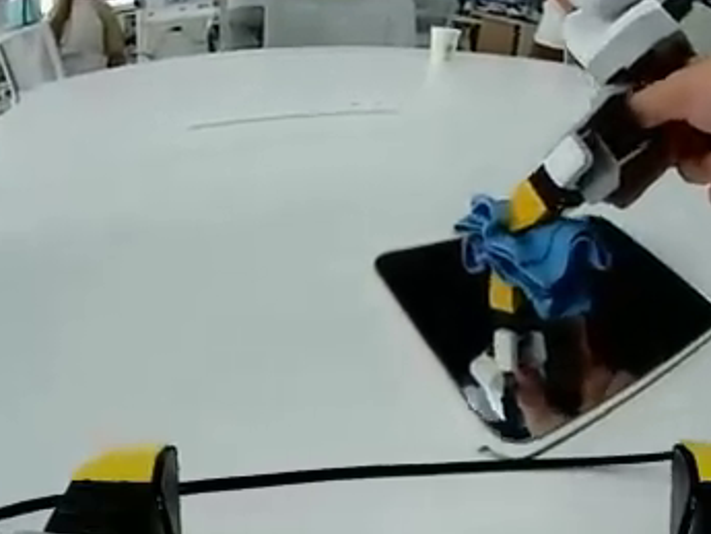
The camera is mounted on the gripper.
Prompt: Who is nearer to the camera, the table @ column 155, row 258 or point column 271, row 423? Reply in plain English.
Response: Point column 271, row 423 is closer to the camera.

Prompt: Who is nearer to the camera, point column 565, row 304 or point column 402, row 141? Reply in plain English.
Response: Point column 565, row 304 is closer to the camera.

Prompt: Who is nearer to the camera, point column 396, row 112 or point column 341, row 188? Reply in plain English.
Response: Point column 341, row 188 is closer to the camera.

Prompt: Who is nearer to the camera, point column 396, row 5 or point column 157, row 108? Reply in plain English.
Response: Point column 157, row 108 is closer to the camera.

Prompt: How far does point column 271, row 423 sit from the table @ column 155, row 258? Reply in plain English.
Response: About 17.0 centimetres.

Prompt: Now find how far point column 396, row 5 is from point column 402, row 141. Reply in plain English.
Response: Just about 88.2 centimetres.

